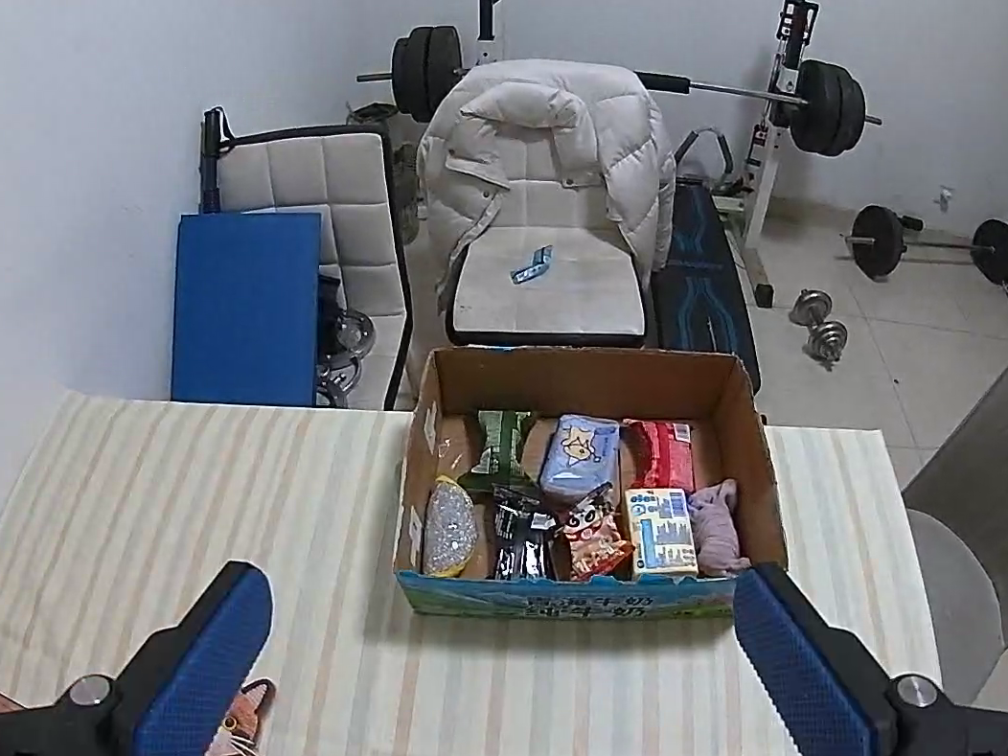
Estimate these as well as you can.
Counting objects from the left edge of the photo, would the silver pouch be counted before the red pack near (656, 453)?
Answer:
yes
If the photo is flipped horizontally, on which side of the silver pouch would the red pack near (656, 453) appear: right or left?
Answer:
left
